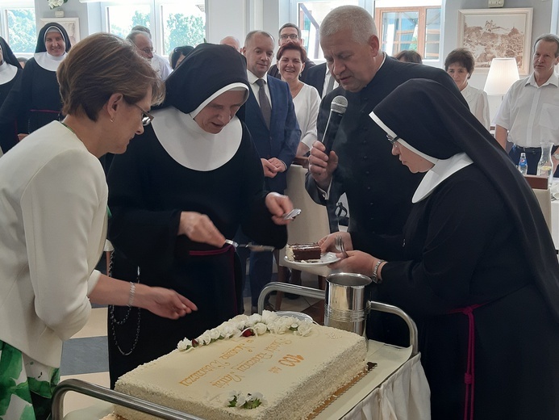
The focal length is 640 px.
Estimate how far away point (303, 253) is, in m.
2.471
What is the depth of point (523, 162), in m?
4.930
